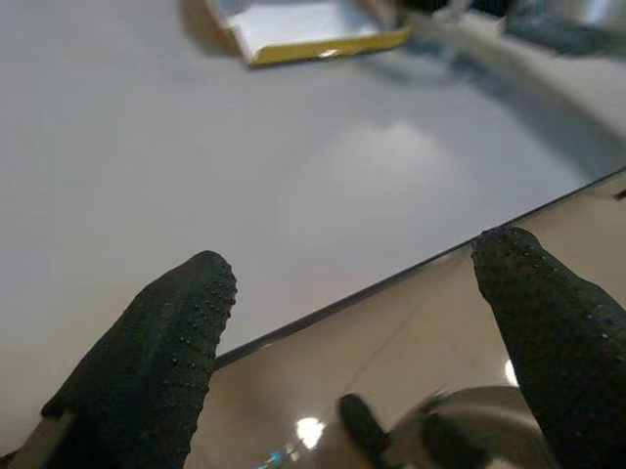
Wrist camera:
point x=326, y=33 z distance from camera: 9 inches
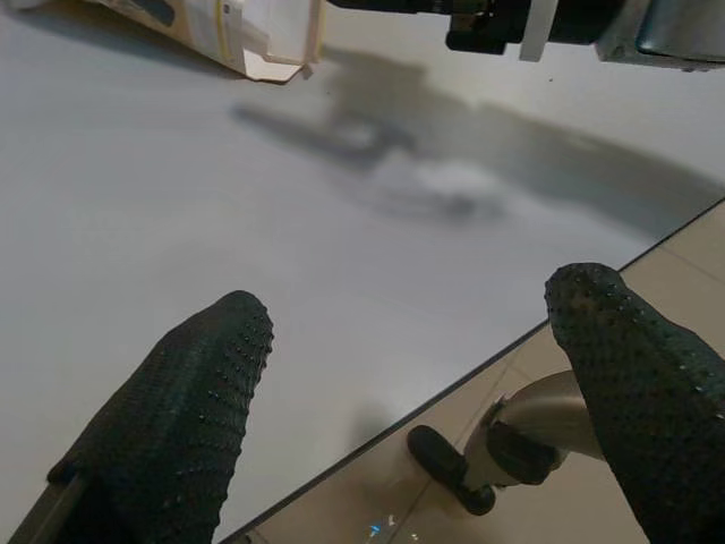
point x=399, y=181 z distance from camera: 9 inches
